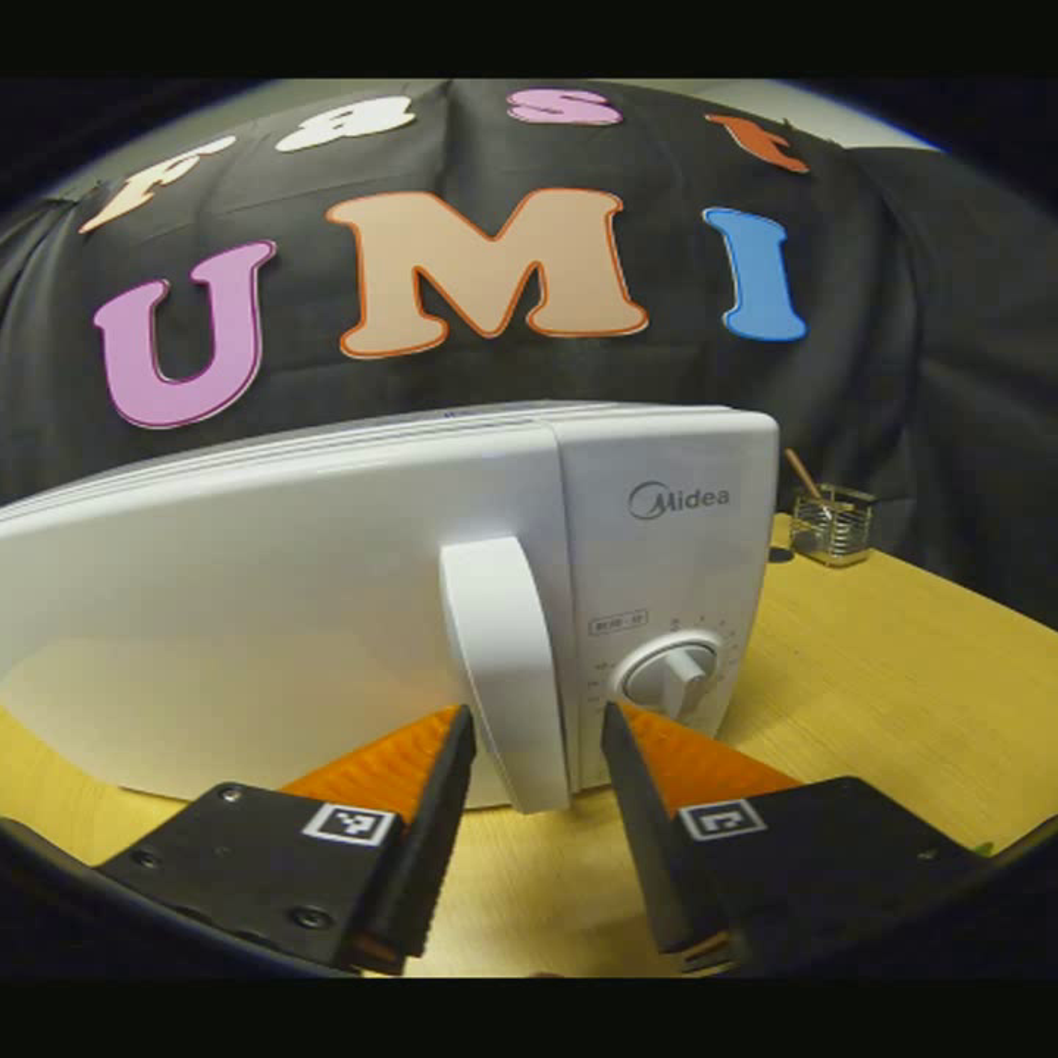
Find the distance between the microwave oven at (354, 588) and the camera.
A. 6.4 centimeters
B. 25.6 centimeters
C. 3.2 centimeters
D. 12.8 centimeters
D
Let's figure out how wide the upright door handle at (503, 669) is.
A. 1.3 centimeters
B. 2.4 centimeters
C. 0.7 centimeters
B
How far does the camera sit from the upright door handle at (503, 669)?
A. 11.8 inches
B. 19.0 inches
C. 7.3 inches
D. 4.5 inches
D
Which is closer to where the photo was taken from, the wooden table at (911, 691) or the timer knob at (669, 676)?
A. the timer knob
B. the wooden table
A
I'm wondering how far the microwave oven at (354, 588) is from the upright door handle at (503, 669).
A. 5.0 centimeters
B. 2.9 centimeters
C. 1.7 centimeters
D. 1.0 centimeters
A
